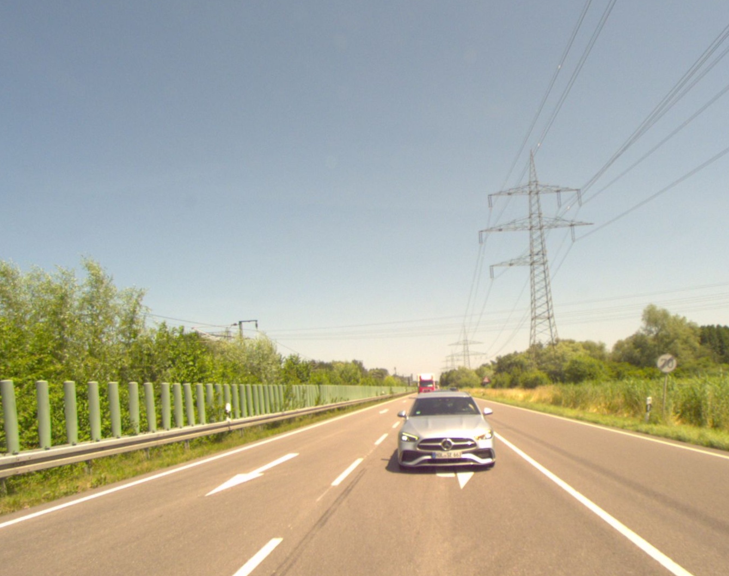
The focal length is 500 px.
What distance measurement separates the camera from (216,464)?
11.8 metres

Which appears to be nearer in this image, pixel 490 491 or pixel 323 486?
pixel 490 491

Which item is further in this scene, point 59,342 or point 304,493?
point 59,342

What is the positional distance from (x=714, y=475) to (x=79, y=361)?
17.2 metres

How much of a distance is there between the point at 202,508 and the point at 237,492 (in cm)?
101

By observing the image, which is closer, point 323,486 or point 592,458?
point 323,486

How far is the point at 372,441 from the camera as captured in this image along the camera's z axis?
15236 millimetres

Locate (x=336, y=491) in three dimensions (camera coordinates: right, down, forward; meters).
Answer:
(-0.47, 3.49, 8.18)

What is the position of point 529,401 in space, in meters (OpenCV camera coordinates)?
(12.45, 8.35, 35.06)

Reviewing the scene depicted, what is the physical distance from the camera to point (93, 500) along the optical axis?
8365 mm

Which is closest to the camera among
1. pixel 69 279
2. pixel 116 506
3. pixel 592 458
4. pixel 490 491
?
pixel 490 491

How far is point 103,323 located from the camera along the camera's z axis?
17.5m

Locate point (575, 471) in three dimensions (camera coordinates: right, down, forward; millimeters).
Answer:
(4059, 3443, 8606)

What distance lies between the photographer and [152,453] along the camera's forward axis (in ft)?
41.6

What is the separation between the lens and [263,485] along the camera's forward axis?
29.0 feet

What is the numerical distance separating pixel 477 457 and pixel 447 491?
4.95 feet

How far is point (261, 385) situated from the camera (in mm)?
24298

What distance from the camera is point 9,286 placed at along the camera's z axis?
1632cm

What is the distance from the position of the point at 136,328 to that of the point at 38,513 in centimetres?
1002

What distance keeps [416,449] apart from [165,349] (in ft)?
38.5

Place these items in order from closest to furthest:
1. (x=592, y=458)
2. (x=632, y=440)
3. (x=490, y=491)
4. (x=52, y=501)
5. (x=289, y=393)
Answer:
(x=490, y=491)
(x=52, y=501)
(x=592, y=458)
(x=632, y=440)
(x=289, y=393)

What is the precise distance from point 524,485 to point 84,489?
25.8ft

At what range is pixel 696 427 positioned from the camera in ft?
49.7
